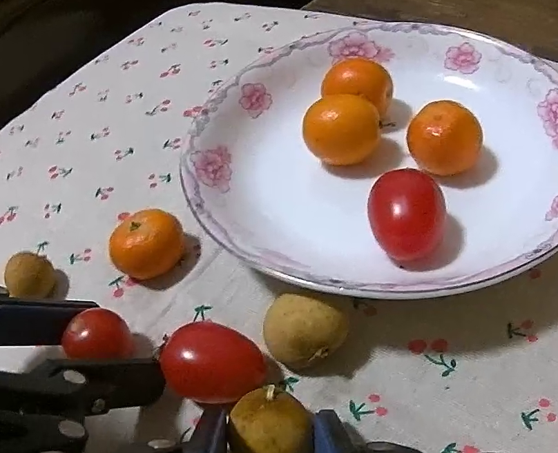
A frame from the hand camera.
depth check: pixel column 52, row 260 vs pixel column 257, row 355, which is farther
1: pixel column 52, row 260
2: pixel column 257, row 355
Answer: 1: pixel column 52, row 260
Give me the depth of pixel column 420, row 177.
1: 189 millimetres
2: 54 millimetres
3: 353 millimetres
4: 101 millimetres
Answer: 1: 189 millimetres
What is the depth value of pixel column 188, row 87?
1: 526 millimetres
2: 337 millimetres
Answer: 2: 337 millimetres
